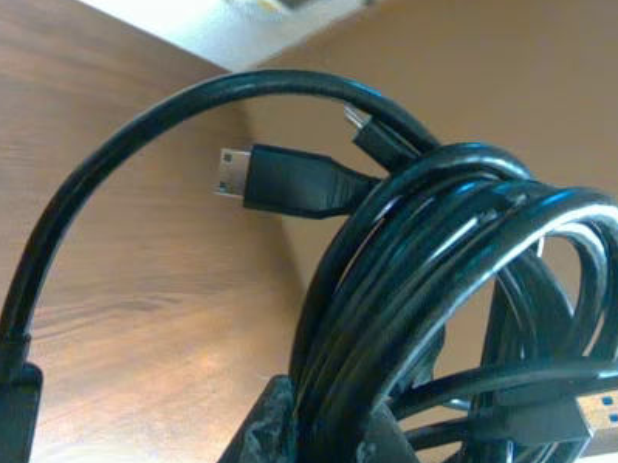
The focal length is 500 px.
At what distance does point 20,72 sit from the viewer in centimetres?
55.1

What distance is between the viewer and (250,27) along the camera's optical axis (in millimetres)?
871

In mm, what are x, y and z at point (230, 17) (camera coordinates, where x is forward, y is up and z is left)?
(825, 350, 129)

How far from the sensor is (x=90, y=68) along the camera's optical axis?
25.64 inches

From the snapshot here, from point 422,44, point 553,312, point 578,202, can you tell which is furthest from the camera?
point 422,44

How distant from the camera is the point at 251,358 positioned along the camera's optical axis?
0.751 m

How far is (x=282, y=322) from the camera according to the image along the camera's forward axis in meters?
0.869

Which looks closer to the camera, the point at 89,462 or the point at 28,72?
the point at 89,462

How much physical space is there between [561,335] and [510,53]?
2.771 ft

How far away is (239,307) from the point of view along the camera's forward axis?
2.530ft

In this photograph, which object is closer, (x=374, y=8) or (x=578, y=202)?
(x=578, y=202)

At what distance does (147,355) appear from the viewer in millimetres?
577

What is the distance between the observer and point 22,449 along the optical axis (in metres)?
0.120

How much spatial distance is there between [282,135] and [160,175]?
0.355 m

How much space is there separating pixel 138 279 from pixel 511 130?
0.640 meters

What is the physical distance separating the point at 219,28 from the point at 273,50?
15.5 cm

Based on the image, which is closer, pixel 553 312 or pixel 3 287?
pixel 553 312

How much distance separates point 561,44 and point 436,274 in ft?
2.899

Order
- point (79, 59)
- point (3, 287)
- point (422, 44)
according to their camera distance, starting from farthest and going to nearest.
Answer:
point (422, 44)
point (79, 59)
point (3, 287)

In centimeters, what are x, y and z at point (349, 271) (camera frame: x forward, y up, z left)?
(10.4, -0.8, -0.8)

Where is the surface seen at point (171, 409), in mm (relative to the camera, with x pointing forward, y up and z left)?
(580, -202, 156)

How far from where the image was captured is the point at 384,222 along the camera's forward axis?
0.104m
